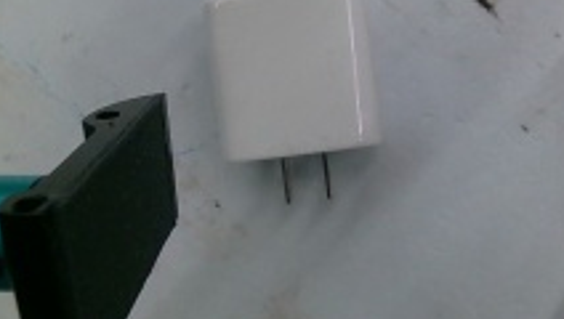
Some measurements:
depth from camera for the point at (248,3)
Give it in centimeters.
16.3
What's the range from the camera to the point at (341,195), in centimeters?
19.0
how far apart the point at (248,3) and the small white plug adapter at (291,70)
Give it in centimeters.
2.2
Estimate the camera's range to the small white plug adapter at (291,70). Give it in centimeters.
16.2
I need to know: is the point at (91,275) nearer the camera than the point at (429,107) is? Reply YES or NO.
YES.
